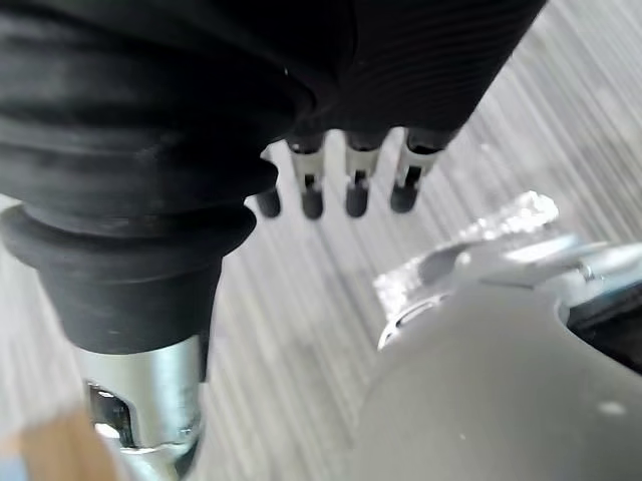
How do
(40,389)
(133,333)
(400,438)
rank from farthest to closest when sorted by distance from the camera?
(40,389) > (400,438) > (133,333)

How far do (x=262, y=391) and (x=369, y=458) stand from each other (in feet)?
2.107

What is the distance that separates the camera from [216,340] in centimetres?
77.2

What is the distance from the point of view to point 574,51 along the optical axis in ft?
1.626

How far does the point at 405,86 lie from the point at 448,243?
53.9 cm

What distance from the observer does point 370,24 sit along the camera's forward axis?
0.206 feet

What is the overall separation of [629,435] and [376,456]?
115 mm

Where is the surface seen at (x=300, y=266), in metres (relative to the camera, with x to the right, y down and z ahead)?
(-0.031, 0.031, 0.684)

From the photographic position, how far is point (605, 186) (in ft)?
1.631

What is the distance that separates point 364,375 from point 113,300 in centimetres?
64.4

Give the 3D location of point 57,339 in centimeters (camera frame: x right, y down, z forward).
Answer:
(-71.5, 24.2, 83.8)

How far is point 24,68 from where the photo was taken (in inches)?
1.58

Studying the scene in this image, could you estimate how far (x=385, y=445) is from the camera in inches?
5.82

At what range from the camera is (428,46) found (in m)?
0.070

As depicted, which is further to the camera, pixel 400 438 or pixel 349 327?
pixel 349 327

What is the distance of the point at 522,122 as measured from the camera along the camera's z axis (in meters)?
0.524

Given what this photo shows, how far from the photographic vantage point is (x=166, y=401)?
0.077 meters

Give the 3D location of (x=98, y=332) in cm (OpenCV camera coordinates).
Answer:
(-4.8, 1.8, 6.7)

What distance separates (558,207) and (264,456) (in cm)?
81.3

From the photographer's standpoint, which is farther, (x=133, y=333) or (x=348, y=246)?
(x=348, y=246)

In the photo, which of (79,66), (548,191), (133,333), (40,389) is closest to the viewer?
(79,66)

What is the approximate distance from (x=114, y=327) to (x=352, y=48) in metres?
0.081

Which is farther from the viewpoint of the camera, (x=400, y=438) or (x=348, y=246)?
(x=348, y=246)
